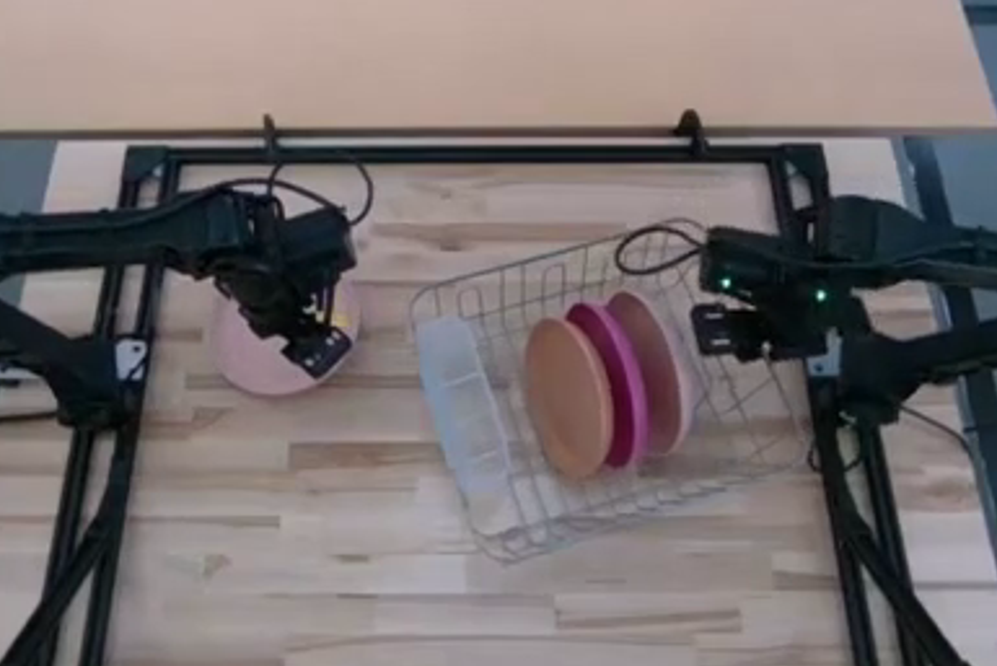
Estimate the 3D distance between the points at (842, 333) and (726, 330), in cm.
12.0
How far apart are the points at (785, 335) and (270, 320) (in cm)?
52.1
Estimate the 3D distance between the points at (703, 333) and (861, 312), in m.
0.17
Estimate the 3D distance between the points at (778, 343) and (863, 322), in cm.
9.7
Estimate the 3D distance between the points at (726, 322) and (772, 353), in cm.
11.9
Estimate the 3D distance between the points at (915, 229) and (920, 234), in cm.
0.6
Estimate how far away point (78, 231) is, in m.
0.69
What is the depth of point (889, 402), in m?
0.91
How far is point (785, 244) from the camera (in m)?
0.74
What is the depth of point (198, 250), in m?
0.71
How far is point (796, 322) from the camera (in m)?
0.79
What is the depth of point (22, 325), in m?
0.80
